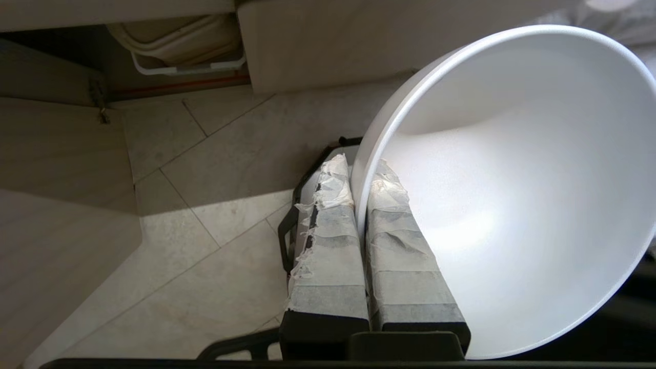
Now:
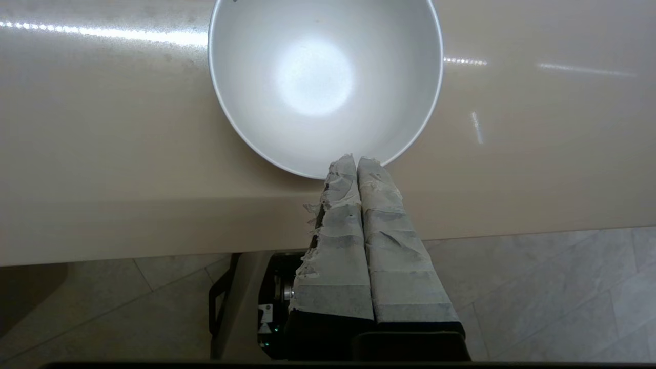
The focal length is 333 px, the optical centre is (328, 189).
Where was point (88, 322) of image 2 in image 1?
[167, 283]
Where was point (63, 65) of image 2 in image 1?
out of view
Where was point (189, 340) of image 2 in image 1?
[261, 291]
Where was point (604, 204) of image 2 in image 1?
out of view
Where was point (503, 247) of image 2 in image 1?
hidden
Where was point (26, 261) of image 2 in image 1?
out of view
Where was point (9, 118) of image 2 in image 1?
out of view
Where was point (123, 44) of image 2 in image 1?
out of view
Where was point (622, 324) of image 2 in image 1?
out of view
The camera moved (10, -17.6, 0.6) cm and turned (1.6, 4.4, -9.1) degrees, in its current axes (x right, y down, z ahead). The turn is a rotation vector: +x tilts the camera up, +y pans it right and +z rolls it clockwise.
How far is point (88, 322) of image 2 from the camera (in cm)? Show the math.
Same point in image 1: (167, 283)
Lens distortion: small
With the camera's turn undone = (167, 283) rotated by (-1.6, -4.4, 9.1) degrees = (118, 267)
Shift in y = 267 - 322 = -55 px
Pixels from centre = 267 - 189 = 78 px
Depth = (focal length * move down - pixels from centre * move ahead) / shift = (333 * (-17.6) - 78 * 0.6) / (-55) = (-5860.8 - 46.8) / (-55) = -5907.6 / (-55) = 107.4 cm
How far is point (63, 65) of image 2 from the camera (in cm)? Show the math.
Same point in image 1: out of view, so can't triangulate
Depth: about 18.4 cm
